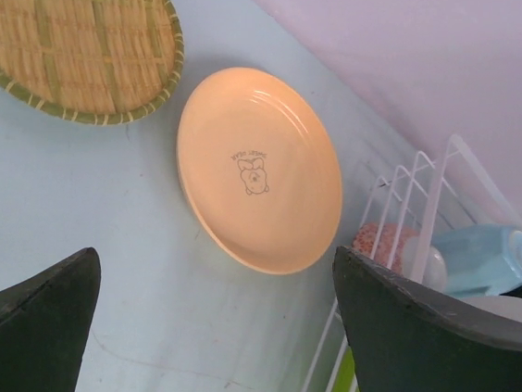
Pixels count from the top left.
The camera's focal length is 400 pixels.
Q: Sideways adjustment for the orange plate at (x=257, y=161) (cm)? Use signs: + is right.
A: 3.9
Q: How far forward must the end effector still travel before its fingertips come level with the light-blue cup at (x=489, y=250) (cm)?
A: 14.2
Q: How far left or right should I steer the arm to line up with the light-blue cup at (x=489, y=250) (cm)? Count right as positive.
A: 27.6
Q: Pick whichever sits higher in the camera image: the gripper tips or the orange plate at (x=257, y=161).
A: the orange plate at (x=257, y=161)
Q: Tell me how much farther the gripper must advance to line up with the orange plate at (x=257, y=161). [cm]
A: 20.8
